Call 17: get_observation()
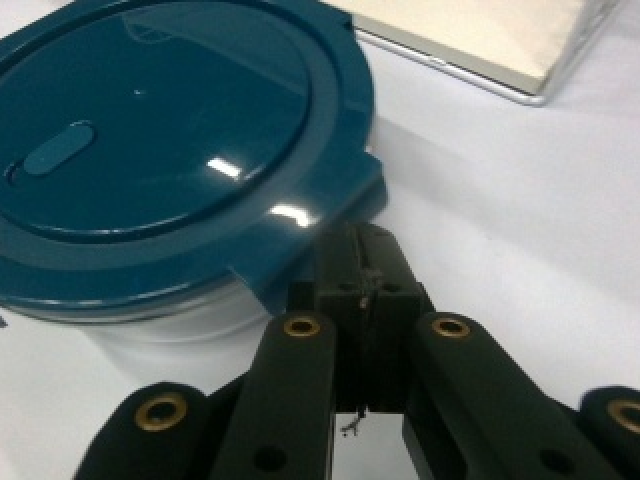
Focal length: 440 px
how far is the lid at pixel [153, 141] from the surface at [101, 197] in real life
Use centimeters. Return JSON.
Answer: {"estimate_cm": 2.3}
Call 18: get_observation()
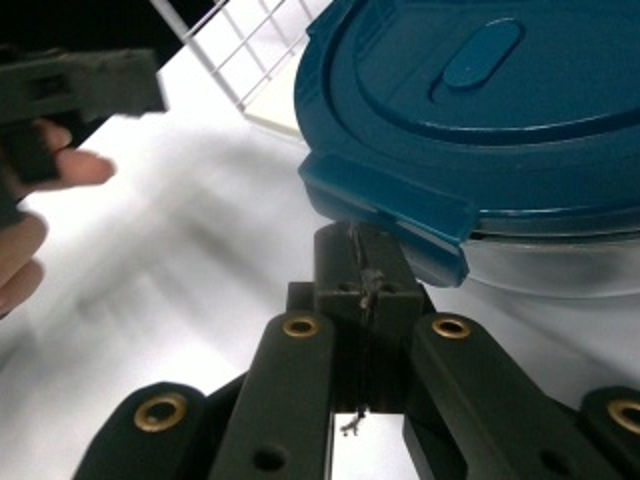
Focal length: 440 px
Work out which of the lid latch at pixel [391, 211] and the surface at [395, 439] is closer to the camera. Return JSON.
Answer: {"estimate": "lid latch at pixel [391, 211]"}
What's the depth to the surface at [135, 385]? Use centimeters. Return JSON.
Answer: {"estimate_cm": 20.9}
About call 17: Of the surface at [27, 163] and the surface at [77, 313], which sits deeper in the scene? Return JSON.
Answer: {"estimate": "surface at [27, 163]"}
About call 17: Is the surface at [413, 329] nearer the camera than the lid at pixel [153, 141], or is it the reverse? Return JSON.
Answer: {"estimate": "surface at [413, 329]"}
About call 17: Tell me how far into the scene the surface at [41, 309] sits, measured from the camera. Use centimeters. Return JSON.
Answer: {"estimate_cm": 8.4}
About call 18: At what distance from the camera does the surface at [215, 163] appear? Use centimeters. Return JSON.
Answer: {"estimate_cm": 29.1}
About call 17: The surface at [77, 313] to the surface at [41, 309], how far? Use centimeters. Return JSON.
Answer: {"estimate_cm": 0.8}
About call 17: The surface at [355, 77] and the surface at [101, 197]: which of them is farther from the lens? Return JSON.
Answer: {"estimate": "surface at [355, 77]"}
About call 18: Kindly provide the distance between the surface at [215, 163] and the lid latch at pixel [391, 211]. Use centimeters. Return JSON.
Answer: {"estimate_cm": 21.5}
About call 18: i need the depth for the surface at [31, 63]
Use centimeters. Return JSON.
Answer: {"estimate_cm": 16.4}
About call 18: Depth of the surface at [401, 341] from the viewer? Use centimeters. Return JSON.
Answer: {"estimate_cm": 8.0}
